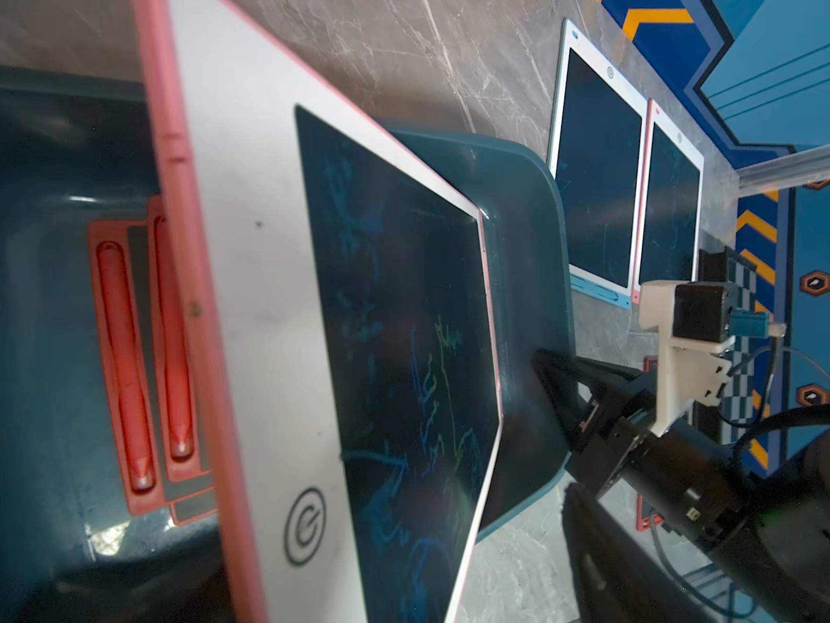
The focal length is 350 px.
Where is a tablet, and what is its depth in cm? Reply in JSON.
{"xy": [600, 109], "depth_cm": 43.4}
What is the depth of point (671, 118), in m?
0.550
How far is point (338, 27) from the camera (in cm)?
25.1
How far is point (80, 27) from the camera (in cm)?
17.9
